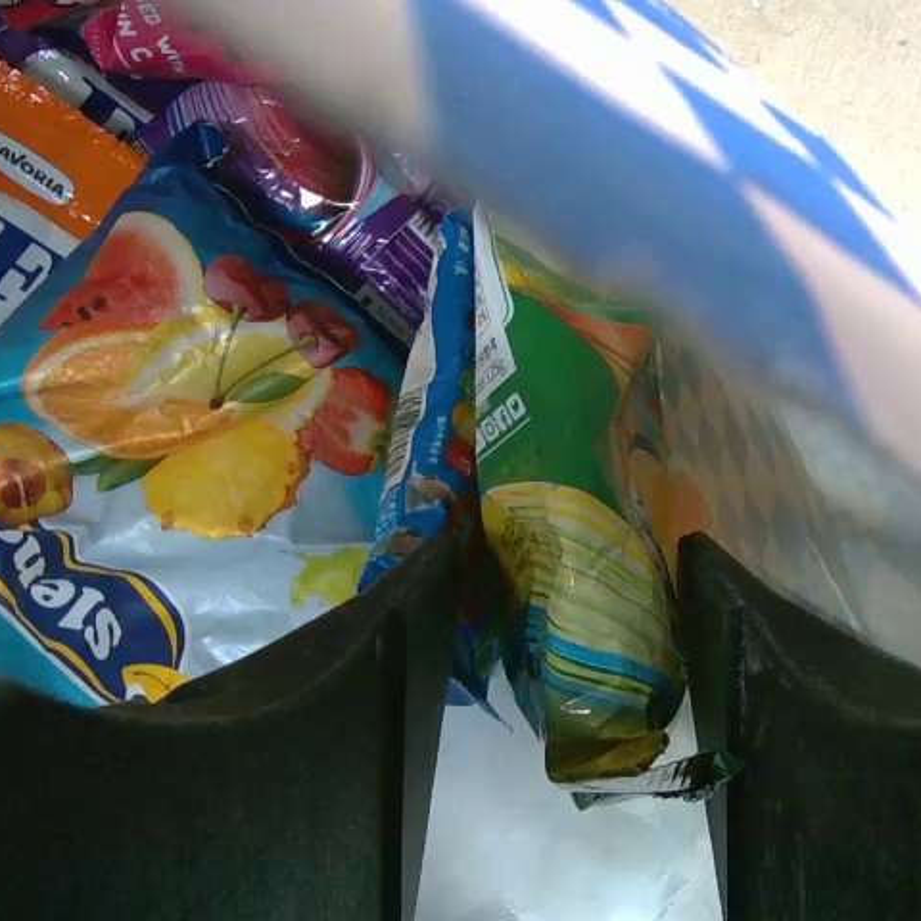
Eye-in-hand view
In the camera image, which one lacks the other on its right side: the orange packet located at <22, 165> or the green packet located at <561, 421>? the green packet
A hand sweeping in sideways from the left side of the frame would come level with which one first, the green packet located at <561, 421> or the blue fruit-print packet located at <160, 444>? the blue fruit-print packet
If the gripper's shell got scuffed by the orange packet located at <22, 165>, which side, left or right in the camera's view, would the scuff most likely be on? left
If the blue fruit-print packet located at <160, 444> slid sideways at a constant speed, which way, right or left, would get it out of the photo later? right
